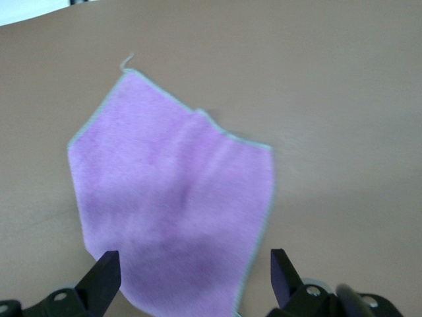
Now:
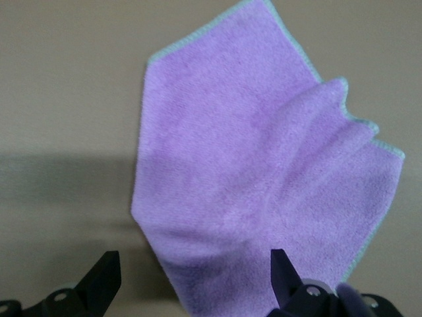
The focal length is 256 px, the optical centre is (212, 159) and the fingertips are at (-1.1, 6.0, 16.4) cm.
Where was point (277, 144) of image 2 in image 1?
[171, 170]
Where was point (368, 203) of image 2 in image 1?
[256, 191]
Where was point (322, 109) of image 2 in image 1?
[198, 133]
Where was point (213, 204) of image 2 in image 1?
[134, 227]
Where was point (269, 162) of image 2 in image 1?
[168, 186]
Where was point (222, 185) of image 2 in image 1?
[137, 213]
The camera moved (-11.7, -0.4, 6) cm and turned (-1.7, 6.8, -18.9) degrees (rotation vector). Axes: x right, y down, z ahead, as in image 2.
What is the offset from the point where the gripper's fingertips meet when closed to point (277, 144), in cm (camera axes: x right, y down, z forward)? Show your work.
Same point in image 1: (171, 170)
Lens distortion: small
Corrected for the turn = (171, 170) rotated by (1.7, -6.8, 18.9) degrees = (139, 143)
Shift in x = 139 - 277 = -138 px
Pixels from centre = 139 - 212 = -73 px
Depth = (focal length * move right - pixels from centre * move ahead) / shift = (256 * (-11.7) - (-73) * 6) / (-138) = (-2995.2 - (-438)) / (-138) = -2557.2 / (-138) = 18.5 cm
Right of the camera = (x - centre x) * depth / focal length = (277 - 212) * 18.5 / 256 = 4.7 cm
Down from the camera = (y - centre y) * depth / focal length = (144 - 159) * 18.5 / 256 = -1.1 cm
Offset = (right, down, depth) - fingertips = (4.7, -1.1, 18.5) - (-1.1, 6.0, 16.4) = (5.8, -7.1, 2.1) cm
Would closing now pinch that exact spot? no
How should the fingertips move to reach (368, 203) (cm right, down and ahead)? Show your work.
Same point in image 1: (256, 191)
Lens distortion: small
Corrected for the turn = (256, 191) rotated by (1.7, -6.8, 18.9) degrees = (214, 191)
Shift in x = 214 - 368 = -154 px
Pixels from centre = 214 - 212 = 2 px
Depth = (focal length * move right - pixels from centre * move ahead) / shift = (256 * (-11.7) - 2 * 6) / (-154) = (-2995.2 - 12) / (-154) = -3007.2 / (-154) = 19.5 cm
Right of the camera = (x - centre x) * depth / focal length = (368 - 212) * 19.5 / 256 = 11.9 cm
Down from the camera = (y - centre y) * depth / focal length = (203 - 159) * 19.5 / 256 = 3.4 cm
Offset = (right, down, depth) - fingertips = (11.9, 3.4, 19.5) - (-1.1, 6.0, 16.4) = (13.0, -2.6, 3.1) cm
Would closing now pinch that exact spot? no
